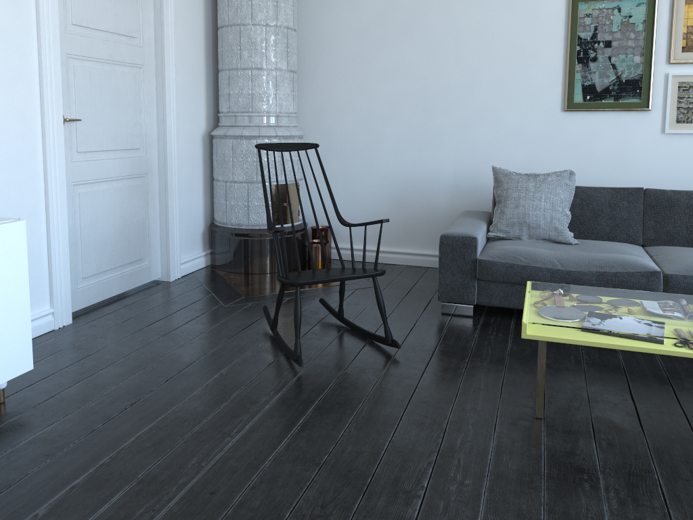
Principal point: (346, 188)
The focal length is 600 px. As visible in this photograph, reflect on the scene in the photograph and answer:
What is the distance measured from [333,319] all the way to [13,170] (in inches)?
72.4

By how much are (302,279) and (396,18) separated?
2.58m

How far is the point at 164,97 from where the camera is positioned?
406 cm

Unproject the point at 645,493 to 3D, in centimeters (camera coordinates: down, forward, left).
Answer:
(93, 182, -92)

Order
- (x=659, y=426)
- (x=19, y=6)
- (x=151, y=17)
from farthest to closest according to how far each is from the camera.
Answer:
1. (x=151, y=17)
2. (x=19, y=6)
3. (x=659, y=426)

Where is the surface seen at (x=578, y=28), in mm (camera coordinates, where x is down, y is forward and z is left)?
(-1127, 4179, -1630)

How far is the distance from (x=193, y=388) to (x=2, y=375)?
2.38 ft

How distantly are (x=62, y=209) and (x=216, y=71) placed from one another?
1.89 m

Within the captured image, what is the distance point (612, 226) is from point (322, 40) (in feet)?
8.41

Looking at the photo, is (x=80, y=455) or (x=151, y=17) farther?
(x=151, y=17)

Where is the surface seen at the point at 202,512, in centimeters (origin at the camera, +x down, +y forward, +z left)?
(93, 172, 42)

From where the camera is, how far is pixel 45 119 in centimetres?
309

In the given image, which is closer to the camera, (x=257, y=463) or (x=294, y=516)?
(x=294, y=516)

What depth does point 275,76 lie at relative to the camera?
4.39 metres

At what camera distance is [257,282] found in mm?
4180

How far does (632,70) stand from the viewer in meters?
4.10

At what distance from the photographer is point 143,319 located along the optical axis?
3.38 metres

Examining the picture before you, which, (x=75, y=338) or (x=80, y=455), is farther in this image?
(x=75, y=338)

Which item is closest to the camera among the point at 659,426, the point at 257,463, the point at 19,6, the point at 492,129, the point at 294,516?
the point at 294,516

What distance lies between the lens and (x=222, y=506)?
5.74 ft

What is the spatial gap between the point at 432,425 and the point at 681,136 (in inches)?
116

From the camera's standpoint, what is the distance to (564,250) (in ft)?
11.6

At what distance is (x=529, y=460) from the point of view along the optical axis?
2000 millimetres
